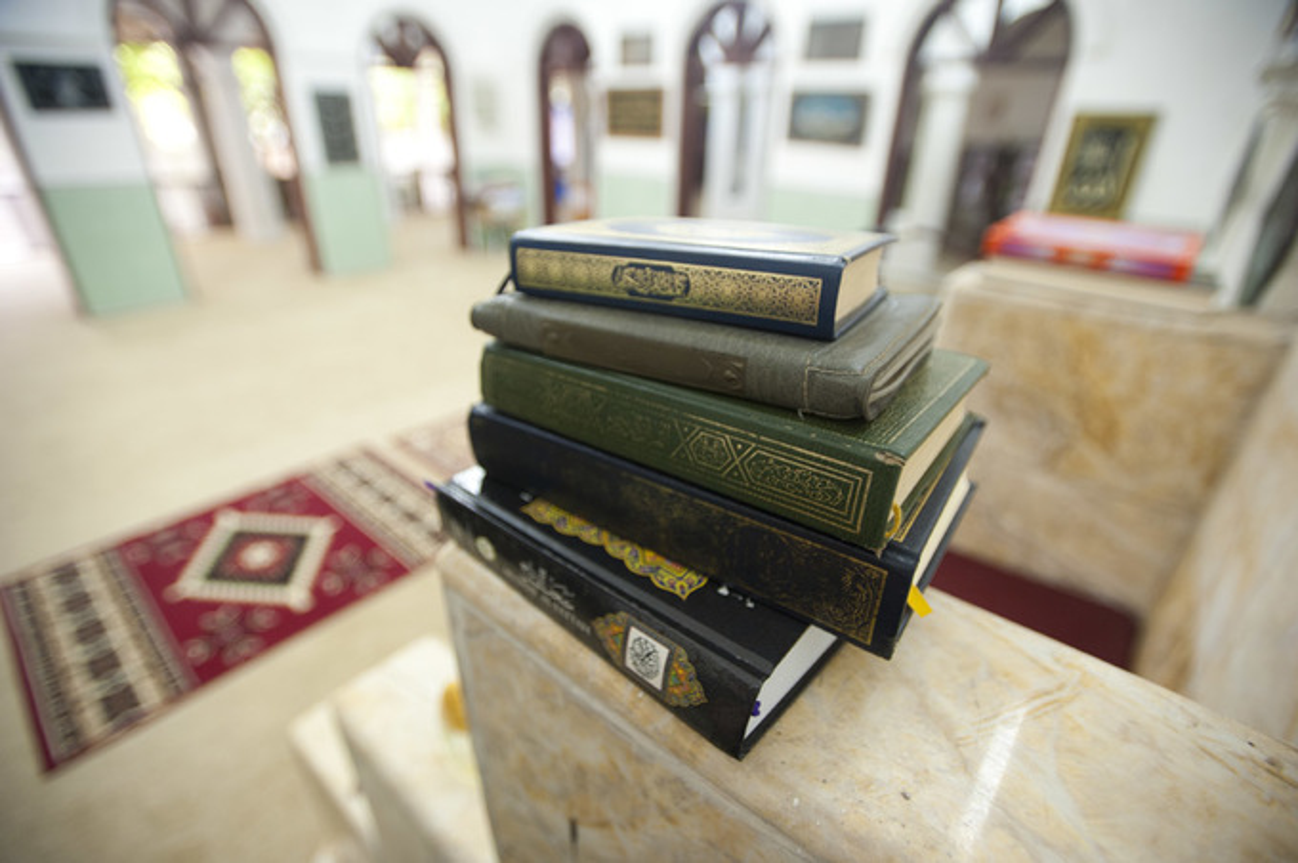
Which of these is closer to the viewer: the green book located at [749, 438] or the red book on shelf located at [1094, 245]?
Answer: The green book
What's the straight distance from the green book located at [749, 438] over to the red book on shelf located at [1094, 245]? Round it.
Answer: Approx. 27 inches
What's the as-the-crow-flies distance from the point at [619, 306] to the point at [711, 451]? Round it.
Answer: Approx. 4 inches
The point at [711, 451] is how far from the camera? Round it.
Answer: Approx. 13 inches
how far away is the point at [753, 495] from the camera in this shot
Round it.
Answer: Approx. 12 inches
